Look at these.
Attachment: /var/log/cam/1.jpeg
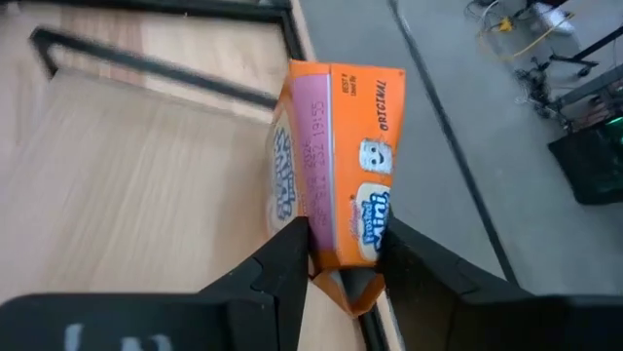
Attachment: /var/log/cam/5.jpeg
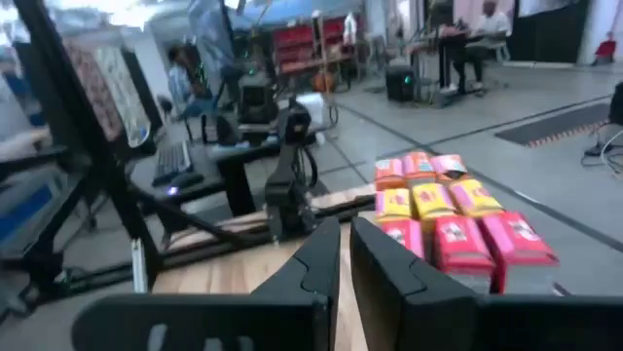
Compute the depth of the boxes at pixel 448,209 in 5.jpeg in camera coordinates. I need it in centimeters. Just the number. 33.7
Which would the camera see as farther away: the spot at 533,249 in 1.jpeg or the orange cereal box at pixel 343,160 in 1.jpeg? spot at 533,249 in 1.jpeg
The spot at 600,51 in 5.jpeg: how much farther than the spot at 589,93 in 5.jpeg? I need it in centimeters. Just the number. 88.0
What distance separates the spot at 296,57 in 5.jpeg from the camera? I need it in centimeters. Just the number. 513.2
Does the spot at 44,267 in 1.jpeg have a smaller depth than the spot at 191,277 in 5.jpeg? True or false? true
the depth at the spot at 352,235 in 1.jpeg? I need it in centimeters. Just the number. 9.1
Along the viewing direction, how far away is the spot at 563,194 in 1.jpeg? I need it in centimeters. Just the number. 207.4
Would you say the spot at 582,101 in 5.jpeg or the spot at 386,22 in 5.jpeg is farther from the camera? spot at 386,22 in 5.jpeg
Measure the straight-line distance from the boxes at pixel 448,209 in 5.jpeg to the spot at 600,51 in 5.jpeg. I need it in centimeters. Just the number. 667.7
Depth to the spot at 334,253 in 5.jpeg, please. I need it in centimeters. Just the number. 7.6
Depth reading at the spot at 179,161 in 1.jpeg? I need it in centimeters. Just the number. 20.3
